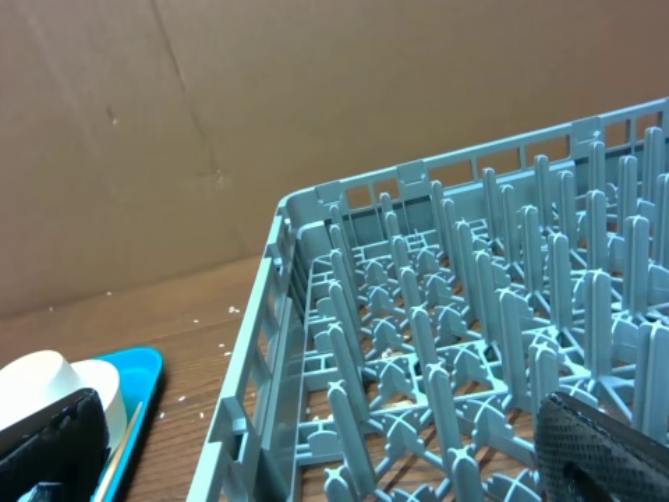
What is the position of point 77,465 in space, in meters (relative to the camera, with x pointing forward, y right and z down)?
(0.083, -0.049, 0.040)

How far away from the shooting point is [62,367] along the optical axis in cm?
34.3

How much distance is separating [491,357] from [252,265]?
1.176 ft

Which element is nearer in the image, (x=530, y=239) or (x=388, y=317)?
(x=530, y=239)

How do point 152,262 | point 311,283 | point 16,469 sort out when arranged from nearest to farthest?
point 16,469 → point 311,283 → point 152,262

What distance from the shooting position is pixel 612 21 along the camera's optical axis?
528 millimetres

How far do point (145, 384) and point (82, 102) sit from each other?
0.354 m

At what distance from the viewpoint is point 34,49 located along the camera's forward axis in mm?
511

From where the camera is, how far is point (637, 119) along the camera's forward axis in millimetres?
459

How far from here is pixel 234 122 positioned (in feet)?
1.837

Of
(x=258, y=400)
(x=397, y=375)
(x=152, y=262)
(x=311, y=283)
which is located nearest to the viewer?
(x=258, y=400)

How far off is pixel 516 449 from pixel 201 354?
307 mm

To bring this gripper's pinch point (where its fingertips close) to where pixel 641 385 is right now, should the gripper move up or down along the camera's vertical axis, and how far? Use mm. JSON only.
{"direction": "down", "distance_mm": 36}

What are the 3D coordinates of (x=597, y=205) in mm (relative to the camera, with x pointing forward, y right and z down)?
(370, 212, -37)

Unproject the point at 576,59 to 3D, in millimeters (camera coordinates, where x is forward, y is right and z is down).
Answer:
(545, 289, -229)

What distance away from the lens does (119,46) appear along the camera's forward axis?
514mm

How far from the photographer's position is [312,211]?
1.684 feet

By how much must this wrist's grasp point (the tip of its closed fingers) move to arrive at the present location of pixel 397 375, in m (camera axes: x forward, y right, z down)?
(0.254, 0.052, 0.061)

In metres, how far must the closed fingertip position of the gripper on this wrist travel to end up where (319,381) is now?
0.289

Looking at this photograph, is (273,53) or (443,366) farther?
(273,53)

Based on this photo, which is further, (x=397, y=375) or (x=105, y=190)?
(x=105, y=190)

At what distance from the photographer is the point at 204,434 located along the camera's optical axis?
358 mm

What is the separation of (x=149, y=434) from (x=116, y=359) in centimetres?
12.9

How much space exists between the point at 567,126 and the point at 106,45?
20.40 inches

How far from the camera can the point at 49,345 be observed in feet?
1.850

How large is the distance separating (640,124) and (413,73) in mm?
248

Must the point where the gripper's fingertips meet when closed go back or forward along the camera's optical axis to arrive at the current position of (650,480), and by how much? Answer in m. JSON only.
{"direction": "back", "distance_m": 0.030}
